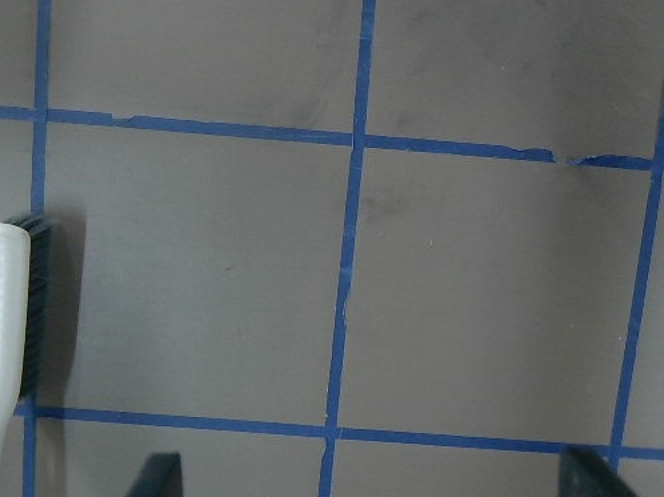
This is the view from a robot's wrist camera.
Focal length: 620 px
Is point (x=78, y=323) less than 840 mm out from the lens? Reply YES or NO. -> YES
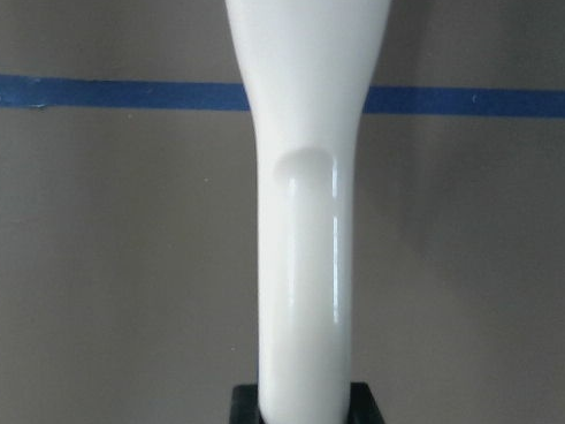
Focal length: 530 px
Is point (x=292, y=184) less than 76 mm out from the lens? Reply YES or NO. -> NO
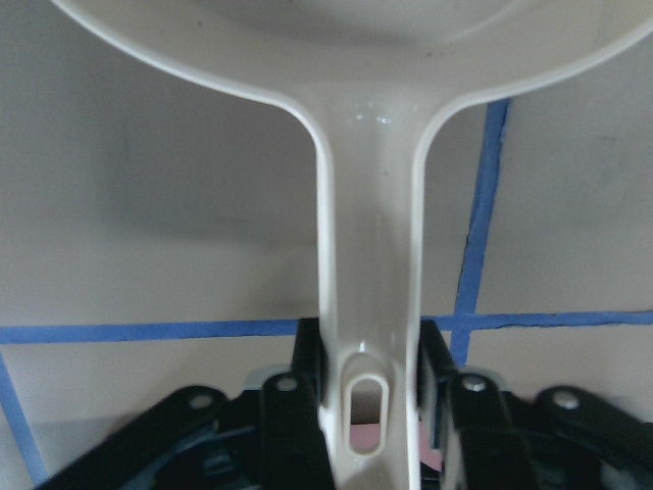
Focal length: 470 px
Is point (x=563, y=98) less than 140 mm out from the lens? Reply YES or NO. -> NO
